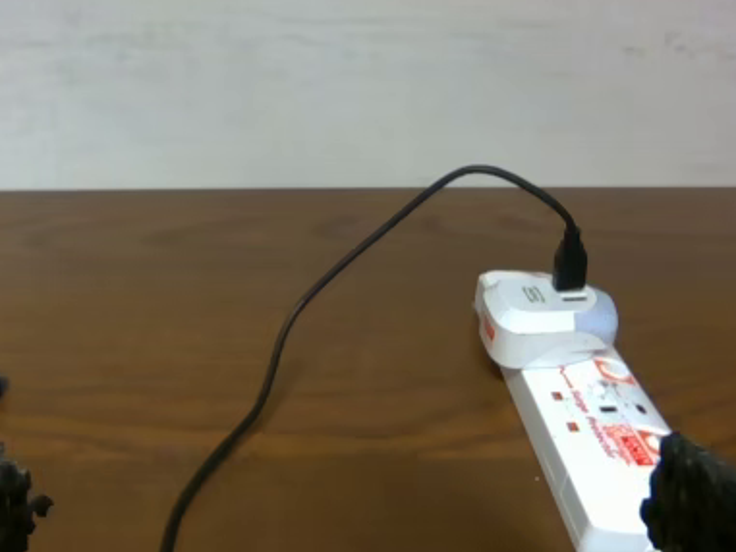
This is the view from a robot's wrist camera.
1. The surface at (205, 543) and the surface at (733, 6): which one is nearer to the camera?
the surface at (205, 543)
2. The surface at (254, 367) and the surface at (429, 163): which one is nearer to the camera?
the surface at (254, 367)
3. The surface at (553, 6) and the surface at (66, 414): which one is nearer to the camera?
the surface at (66, 414)
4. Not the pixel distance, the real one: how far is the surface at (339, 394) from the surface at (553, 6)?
38.8 cm
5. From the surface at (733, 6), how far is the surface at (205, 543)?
58.6 cm
